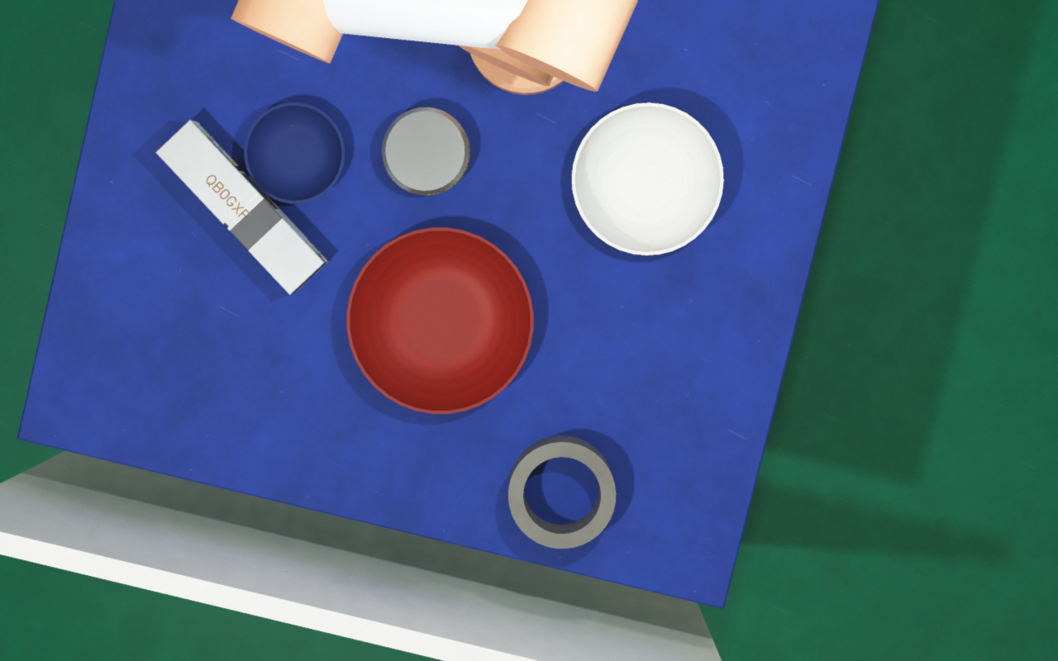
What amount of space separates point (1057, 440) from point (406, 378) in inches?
46.00

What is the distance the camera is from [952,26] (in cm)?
231.3

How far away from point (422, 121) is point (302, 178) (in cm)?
13.6

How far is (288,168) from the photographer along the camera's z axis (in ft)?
5.262

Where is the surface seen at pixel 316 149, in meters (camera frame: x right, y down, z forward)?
(-0.211, -0.179, 1.603)

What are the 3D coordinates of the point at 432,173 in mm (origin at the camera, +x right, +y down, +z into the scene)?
(-94, -153, 1573)

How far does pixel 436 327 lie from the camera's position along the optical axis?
1.615 m

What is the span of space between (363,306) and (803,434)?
0.962 meters

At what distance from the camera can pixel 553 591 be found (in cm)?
176.5

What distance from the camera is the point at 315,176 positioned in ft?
5.260

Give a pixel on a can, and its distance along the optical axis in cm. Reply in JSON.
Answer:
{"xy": [426, 151], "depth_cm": 157.1}

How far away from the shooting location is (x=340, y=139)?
1.580 m

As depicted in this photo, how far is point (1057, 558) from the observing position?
2367mm

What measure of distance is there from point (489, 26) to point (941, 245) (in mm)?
1241

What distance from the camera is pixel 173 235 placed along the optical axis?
1613 mm
